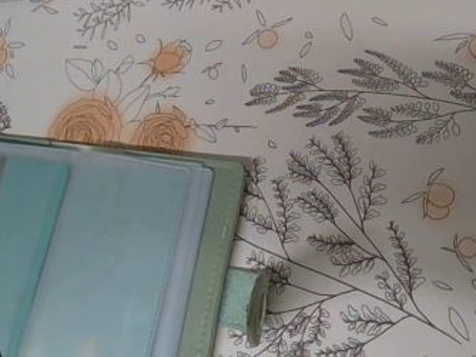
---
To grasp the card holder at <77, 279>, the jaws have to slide left.
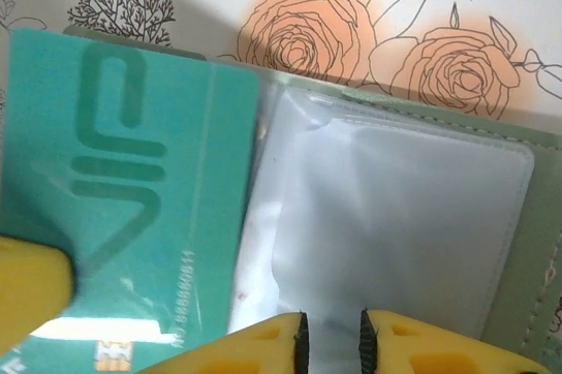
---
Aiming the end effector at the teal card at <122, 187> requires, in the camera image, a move up.
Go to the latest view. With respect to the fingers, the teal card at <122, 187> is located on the left.
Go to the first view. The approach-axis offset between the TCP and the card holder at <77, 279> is 11.2 cm.
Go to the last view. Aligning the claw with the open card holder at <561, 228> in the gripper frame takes 4.6 cm right and 2.7 cm up.
